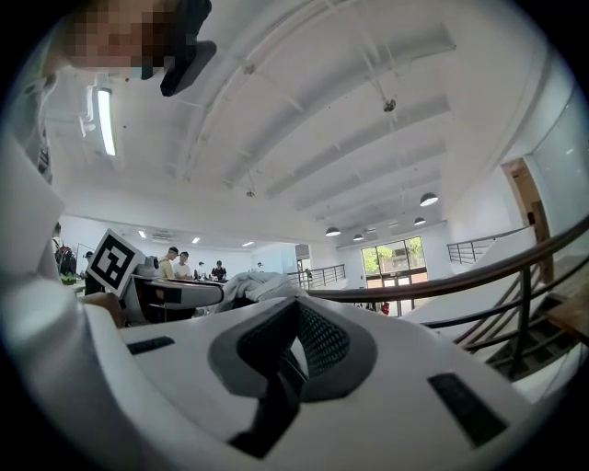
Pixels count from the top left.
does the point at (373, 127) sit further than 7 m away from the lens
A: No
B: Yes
A: No
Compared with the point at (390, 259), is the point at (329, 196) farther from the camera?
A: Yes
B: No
B: No
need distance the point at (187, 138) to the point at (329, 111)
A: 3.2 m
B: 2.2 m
A: 3.2 m
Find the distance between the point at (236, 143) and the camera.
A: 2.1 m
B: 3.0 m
B: 3.0 m
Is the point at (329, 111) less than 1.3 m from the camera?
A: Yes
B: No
B: No
